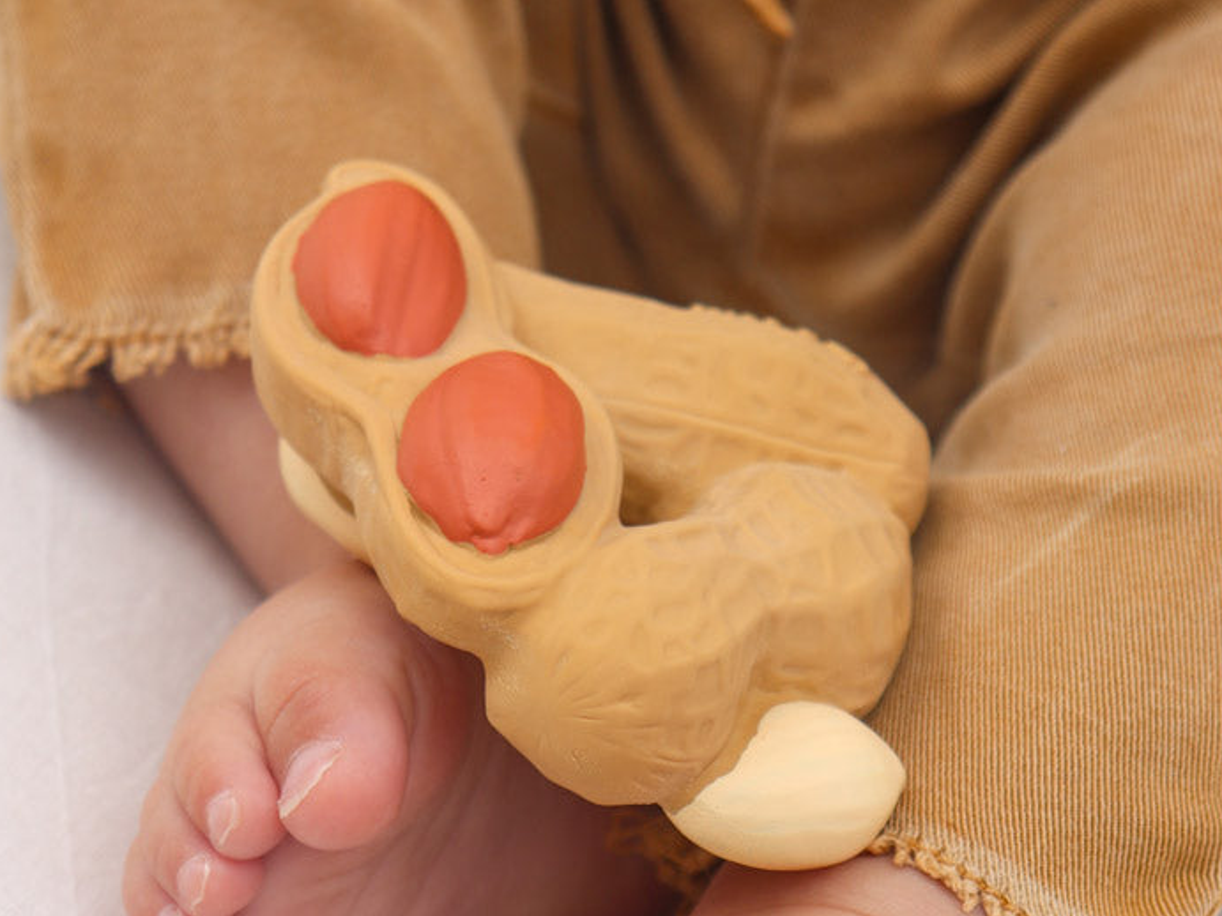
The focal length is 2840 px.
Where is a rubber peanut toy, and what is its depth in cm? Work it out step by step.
Position in the image: (609, 513)
Edge pixels: (278, 232), (902, 773)
Span in the image = sqrt((902 - 278)^2 + (773 - 232)^2) = 826 px
Physical span: about 9.8 cm
Depth = focal length * physical span / span in the image = 2840 * 9.8 / 826 = 33.7 cm
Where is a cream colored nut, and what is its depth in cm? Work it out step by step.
Position in the image: (798, 791)
Edge pixels: (688, 837), (895, 752)
Span in the image = sqrt((895 - 688)^2 + (837 - 752)^2) = 224 px
Physical span: about 2.7 cm
Depth = focal length * physical span / span in the image = 2840 * 2.7 / 224 = 34.2 cm
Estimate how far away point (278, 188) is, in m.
0.410
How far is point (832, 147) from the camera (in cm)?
46.6
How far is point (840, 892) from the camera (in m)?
0.345
